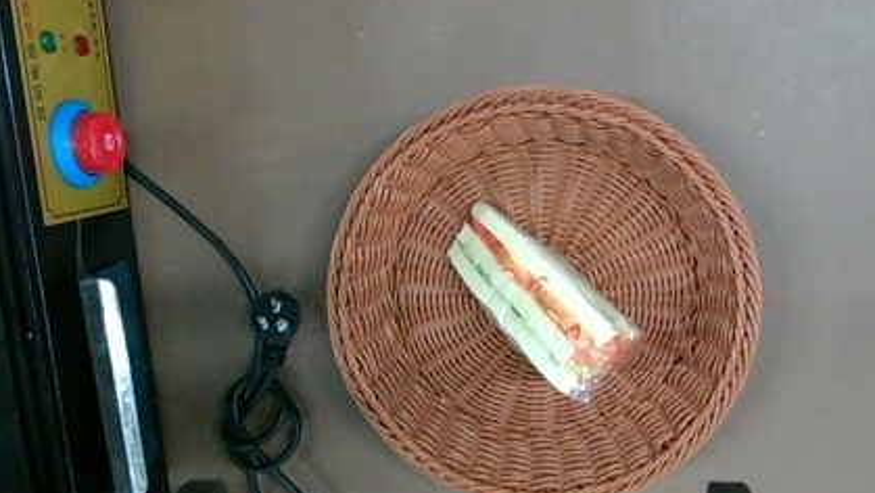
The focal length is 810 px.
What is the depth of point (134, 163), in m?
0.60
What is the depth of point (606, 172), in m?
0.57
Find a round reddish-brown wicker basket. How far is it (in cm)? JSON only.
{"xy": [583, 170], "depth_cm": 56.9}
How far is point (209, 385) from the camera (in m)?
0.62
